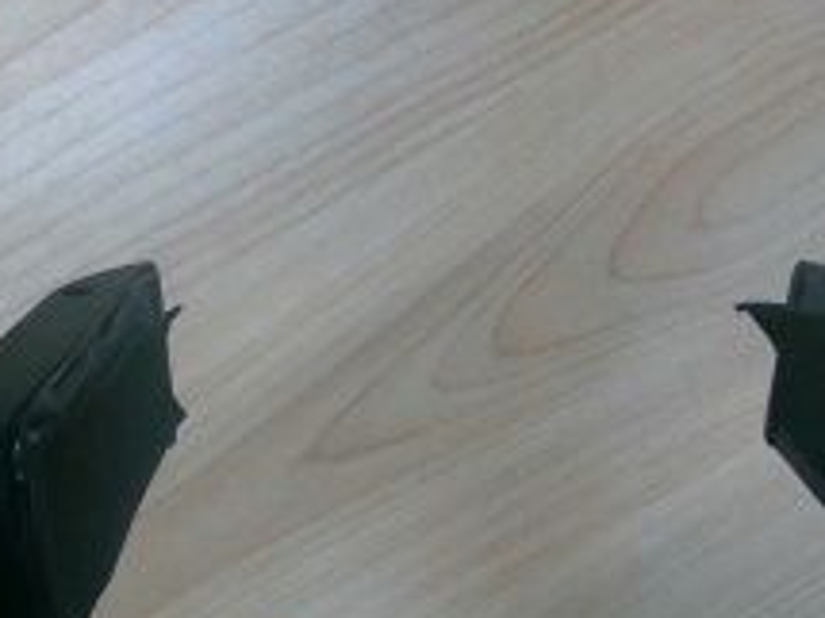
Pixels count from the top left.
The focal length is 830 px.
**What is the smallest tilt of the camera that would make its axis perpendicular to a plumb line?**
Roughly 87 degrees

